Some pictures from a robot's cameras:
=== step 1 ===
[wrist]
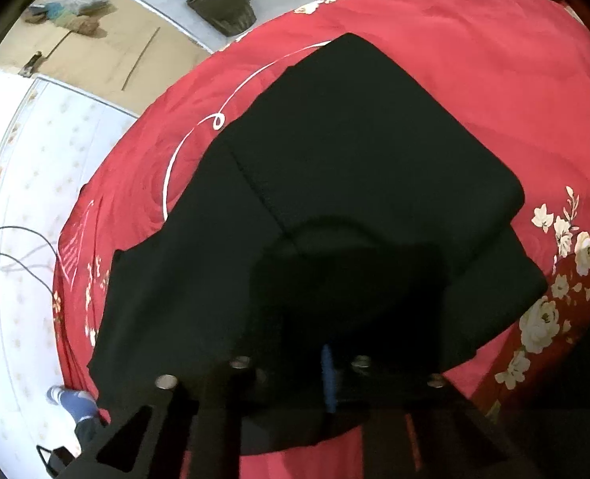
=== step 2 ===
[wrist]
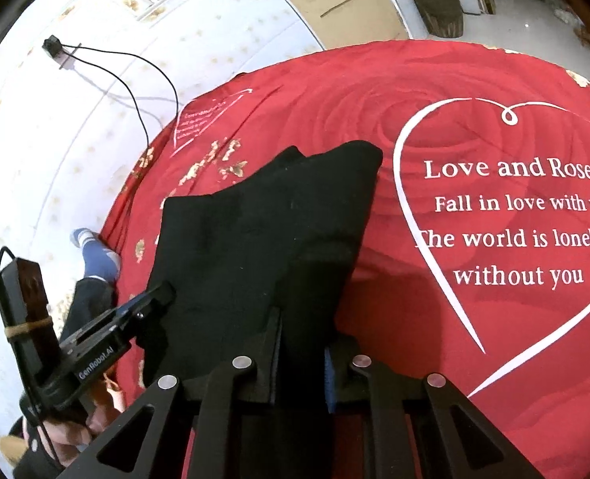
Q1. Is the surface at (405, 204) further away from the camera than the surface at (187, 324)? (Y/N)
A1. N.

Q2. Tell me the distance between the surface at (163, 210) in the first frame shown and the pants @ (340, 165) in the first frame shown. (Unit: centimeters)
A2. About 18.2 cm.

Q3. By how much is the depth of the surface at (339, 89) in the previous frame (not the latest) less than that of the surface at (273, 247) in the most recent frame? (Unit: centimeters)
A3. 3.2 cm.

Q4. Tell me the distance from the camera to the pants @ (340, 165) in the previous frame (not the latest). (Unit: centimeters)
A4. About 11.7 cm.

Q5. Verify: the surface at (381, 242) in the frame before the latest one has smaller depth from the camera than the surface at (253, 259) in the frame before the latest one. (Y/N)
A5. Y.

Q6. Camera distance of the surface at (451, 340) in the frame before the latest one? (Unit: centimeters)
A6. About 8.7 cm.

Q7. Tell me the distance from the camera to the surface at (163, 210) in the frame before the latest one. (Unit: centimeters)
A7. About 21.6 cm.

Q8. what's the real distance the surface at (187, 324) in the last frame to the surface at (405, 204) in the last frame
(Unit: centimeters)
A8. About 18.3 cm.

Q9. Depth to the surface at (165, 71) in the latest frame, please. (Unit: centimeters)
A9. About 46.3 cm.

